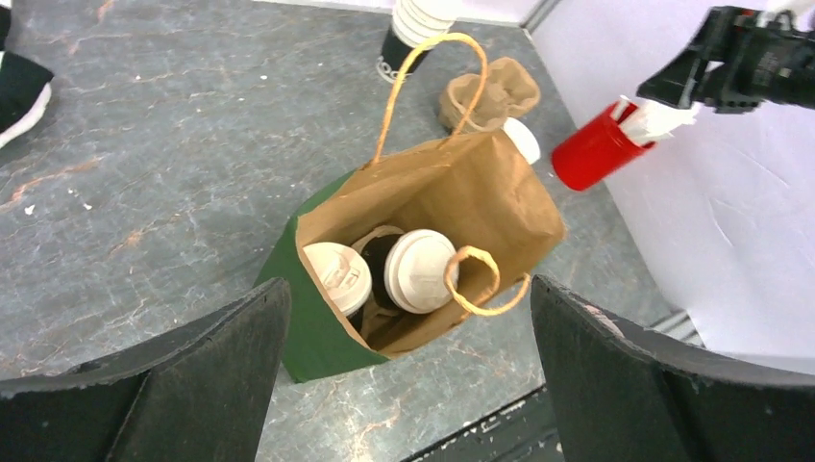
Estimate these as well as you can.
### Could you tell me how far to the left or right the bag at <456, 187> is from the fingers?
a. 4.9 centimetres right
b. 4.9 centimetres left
a

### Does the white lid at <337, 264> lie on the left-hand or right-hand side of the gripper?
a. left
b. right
a

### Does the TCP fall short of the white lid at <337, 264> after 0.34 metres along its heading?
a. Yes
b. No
b

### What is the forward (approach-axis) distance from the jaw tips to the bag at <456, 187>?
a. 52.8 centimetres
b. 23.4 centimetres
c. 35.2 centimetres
b

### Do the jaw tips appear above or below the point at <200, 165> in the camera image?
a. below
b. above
a

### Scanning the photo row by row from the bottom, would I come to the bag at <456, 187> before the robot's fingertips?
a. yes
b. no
b

